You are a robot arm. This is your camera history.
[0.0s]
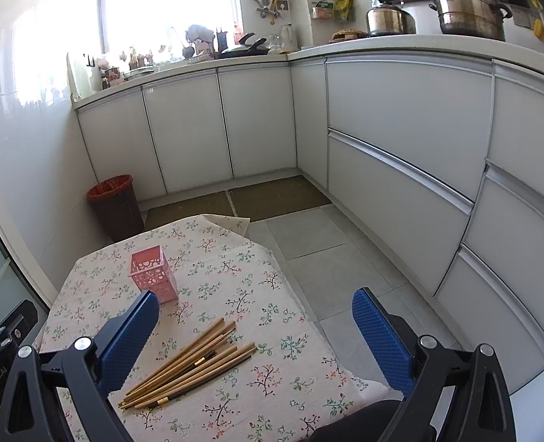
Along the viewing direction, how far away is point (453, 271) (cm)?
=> about 50.6 cm
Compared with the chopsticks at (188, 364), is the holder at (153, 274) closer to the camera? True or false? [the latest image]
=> false
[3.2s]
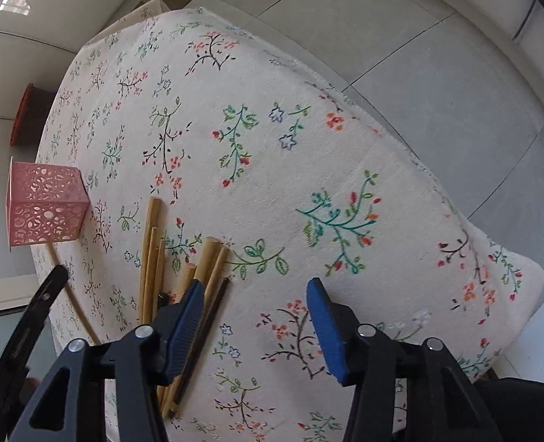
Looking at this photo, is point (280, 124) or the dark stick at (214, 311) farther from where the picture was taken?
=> the dark stick at (214, 311)
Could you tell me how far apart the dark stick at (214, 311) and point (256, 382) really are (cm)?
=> about 6.2 cm
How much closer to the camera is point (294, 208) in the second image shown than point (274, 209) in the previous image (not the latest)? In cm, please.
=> 110.8 cm
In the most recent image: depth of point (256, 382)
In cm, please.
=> about 14.5 cm
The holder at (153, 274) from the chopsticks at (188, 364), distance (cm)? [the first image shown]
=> about 18.0 cm
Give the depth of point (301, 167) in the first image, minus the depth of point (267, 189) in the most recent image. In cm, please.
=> 129.6 cm
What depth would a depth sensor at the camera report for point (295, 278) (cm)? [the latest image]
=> about 13.3 cm
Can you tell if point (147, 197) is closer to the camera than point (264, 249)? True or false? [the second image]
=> false
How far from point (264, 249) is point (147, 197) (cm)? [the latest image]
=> about 10.8 cm
